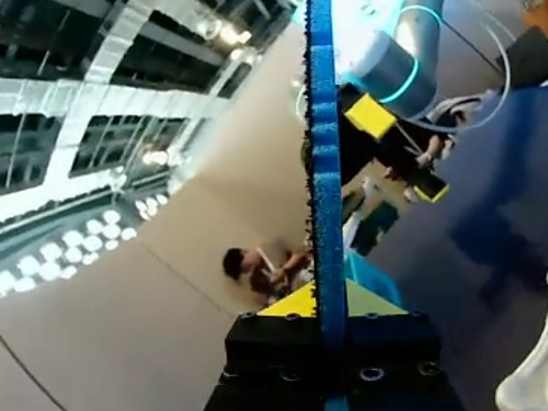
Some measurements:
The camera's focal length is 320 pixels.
the point at (418, 253) camera depth (feet)	2.4
the point at (242, 105) depth value (feet)	8.3
depth offset the point at (237, 256) relative to the insole located at (322, 166) (feet)	8.0
distance from camera to the point at (198, 209) (feet)	9.2
foreground pick, the point at (141, 80) vs the point at (440, 277)	point at (440, 277)
